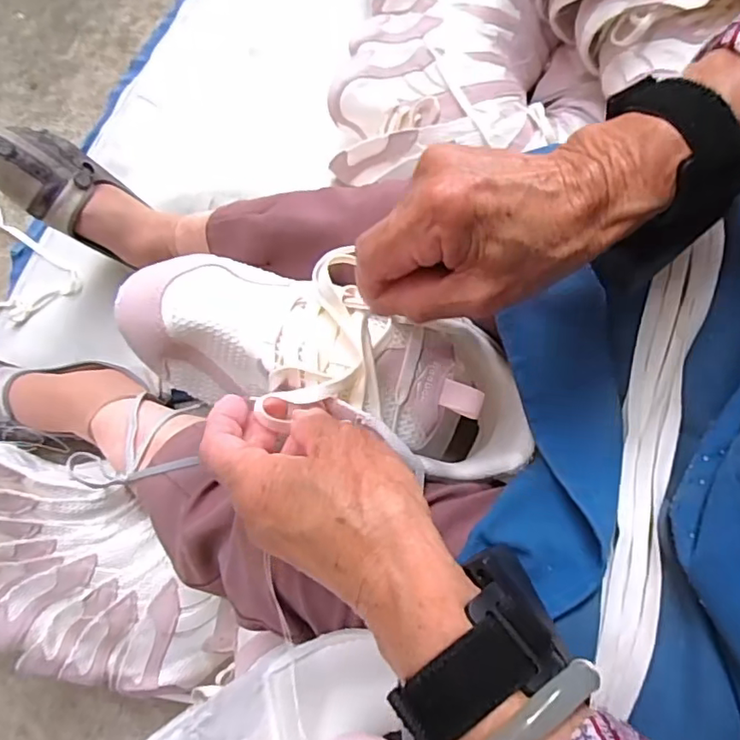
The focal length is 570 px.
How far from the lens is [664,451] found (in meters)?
0.311

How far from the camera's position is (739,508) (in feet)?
0.861

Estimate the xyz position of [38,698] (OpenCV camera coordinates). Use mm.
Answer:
(-341, 338, 587)

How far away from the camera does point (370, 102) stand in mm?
672

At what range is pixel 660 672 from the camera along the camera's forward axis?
0.882ft

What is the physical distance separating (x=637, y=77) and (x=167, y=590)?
63.3 cm

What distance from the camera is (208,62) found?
835 mm

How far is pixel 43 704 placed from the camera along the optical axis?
58.4 cm

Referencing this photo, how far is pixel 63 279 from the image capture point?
2.348ft

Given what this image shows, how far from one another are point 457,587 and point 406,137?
1.811 feet

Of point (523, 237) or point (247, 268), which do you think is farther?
point (247, 268)

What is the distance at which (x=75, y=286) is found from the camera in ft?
2.333

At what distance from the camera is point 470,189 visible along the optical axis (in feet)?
0.720

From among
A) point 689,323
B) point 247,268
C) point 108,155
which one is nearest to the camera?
point 689,323

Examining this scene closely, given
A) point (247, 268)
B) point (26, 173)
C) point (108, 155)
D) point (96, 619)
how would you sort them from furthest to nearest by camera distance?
point (108, 155) → point (26, 173) → point (96, 619) → point (247, 268)

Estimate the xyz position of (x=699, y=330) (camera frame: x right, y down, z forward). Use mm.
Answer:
(183, -22, 317)

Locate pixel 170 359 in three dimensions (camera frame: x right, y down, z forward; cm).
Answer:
(-11.7, -0.6, 33.3)

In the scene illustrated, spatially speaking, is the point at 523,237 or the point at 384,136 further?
the point at 384,136

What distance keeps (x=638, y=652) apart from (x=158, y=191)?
2.395 ft

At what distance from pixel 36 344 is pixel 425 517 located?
64.7 cm

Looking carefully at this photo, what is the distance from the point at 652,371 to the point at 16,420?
59.6 centimetres

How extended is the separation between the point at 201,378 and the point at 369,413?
0.109m

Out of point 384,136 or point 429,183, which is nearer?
point 429,183
